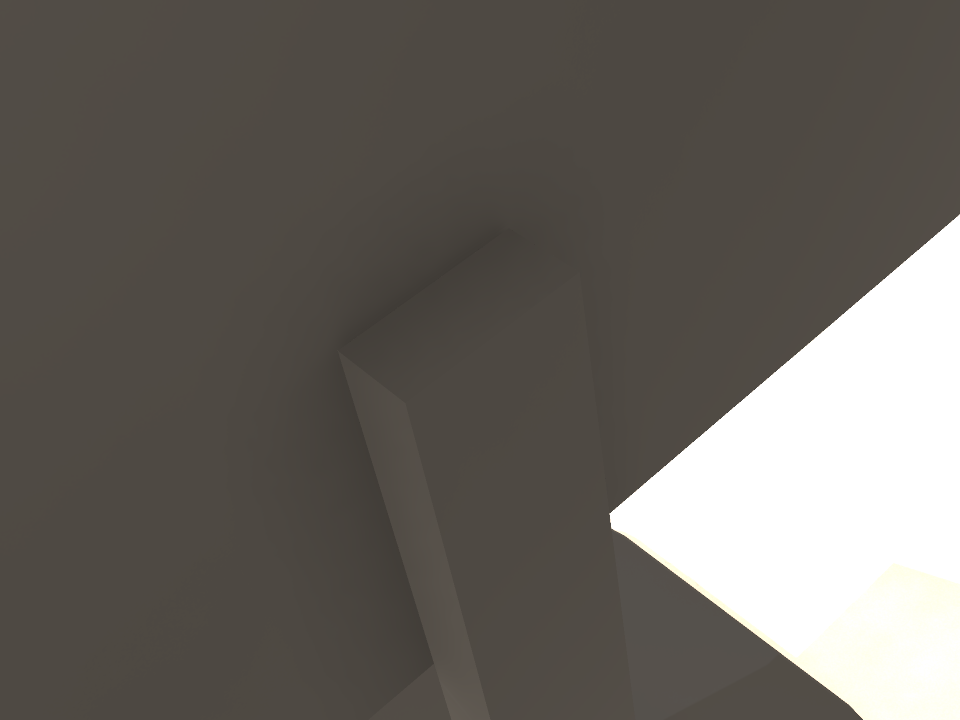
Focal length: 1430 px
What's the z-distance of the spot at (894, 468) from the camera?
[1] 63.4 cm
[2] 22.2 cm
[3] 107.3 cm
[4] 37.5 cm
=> [1] 63.4 cm
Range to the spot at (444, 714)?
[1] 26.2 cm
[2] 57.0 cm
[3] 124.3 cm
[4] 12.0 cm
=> [2] 57.0 cm
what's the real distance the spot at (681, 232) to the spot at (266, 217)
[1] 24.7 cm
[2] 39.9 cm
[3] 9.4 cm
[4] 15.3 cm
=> [4] 15.3 cm
